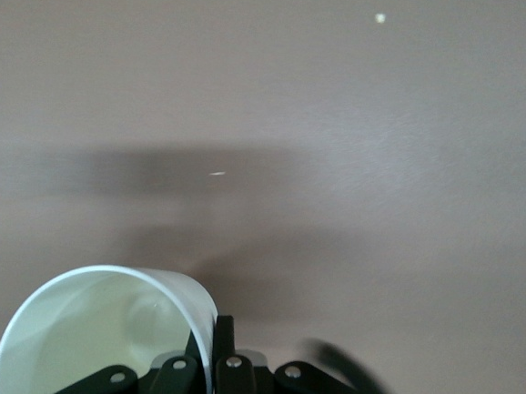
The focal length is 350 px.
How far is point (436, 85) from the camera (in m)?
0.20
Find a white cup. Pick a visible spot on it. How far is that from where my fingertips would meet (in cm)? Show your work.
Where the fingertips would meet: pixel (213, 334), depth: about 16.4 cm
White cup: pixel (96, 318), depth: about 16.0 cm
Ahead = object depth - fingertip depth = 16.0 - 16.4 = -0.4 cm
Right of the fingertips: about -5.4 cm
Down from the fingertips: about -0.8 cm
Total distance = sqrt(ahead^2 + right^2 + down^2) = sqrt((-0.4)^2 + (-5.4)^2 + (-0.8)^2) = 5.5 cm
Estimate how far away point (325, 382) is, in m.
0.10
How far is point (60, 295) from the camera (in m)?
0.14
